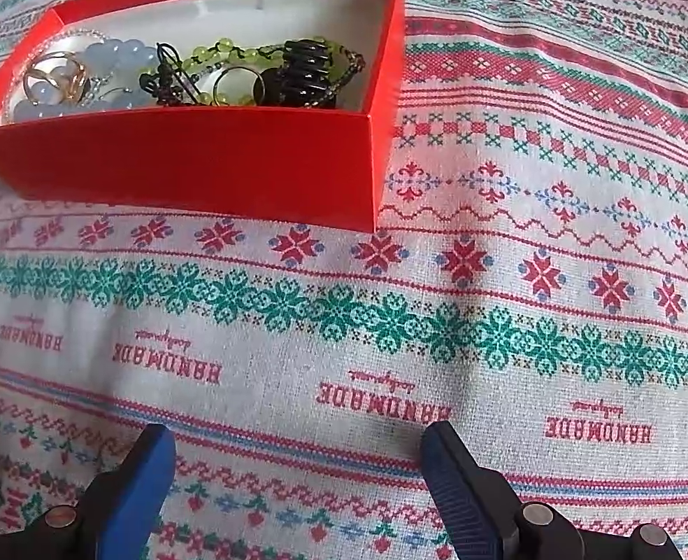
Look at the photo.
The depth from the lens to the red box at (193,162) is 0.13 m.
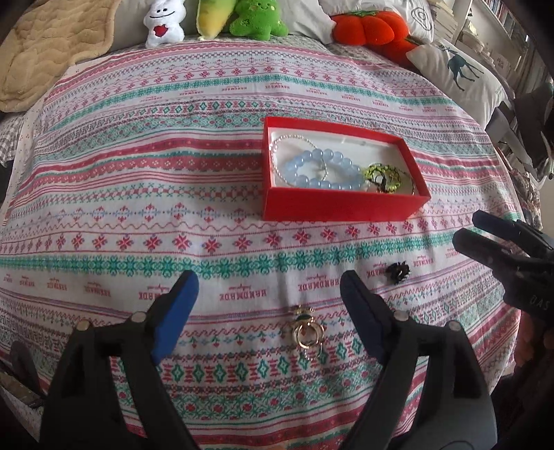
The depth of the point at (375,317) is 0.07 m.
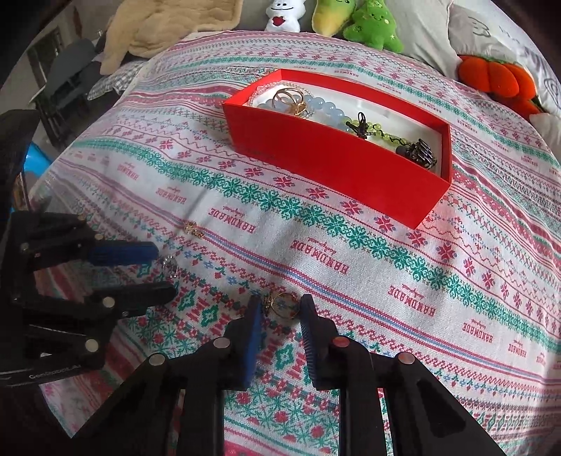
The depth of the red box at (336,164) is 0.14 m.
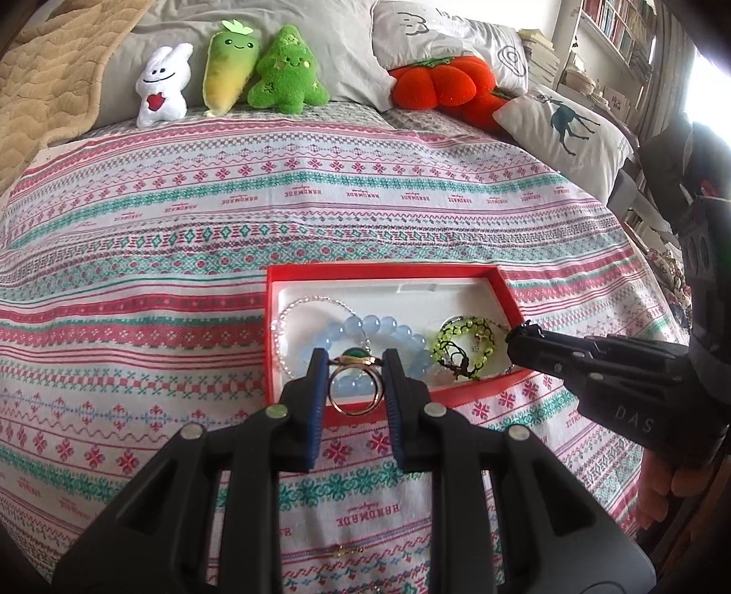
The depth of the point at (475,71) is 0.55 m.
